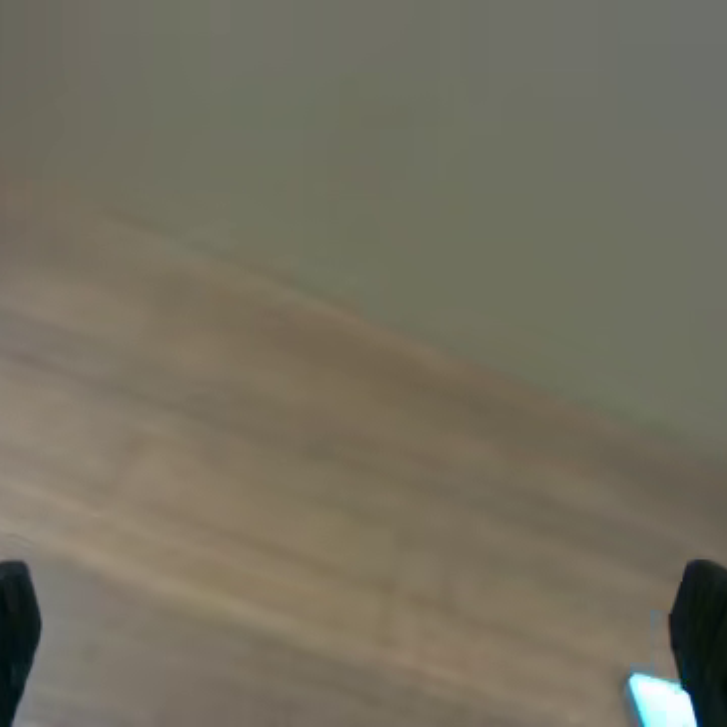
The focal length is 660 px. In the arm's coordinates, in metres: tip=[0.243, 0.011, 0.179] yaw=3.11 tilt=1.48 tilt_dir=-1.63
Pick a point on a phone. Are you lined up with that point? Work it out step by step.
Phone: pixel (657, 697)
Where the gripper would land, going straight down: below the image
Gap right in the image ≈ 0.253 m
Gap up in the image ≈ 0.148 m
Image right, in the arm's axes = (cos(yaw), sin(yaw)) = (cos(3.11), sin(3.11)) = (-1.000, 0.032)
Image up, in the arm's axes = (-sin(yaw), cos(yaw)) = (-0.032, -1.000)
Move = gap right × image right + gap up × image up = 0.253 × (-1.000, 0.032) + 0.148 × (-0.032, -1.000) = (-0.258, -0.140) m
New position = tip + move = (0.243, 0.011) + (-0.258, -0.140) = (-0.015, -0.129) m
Distance to move = √((-0.258)² + (-0.140)²) = 0.294 m
Lined up (within 0.02 m)? 0.294 ≥ 0.02, so no
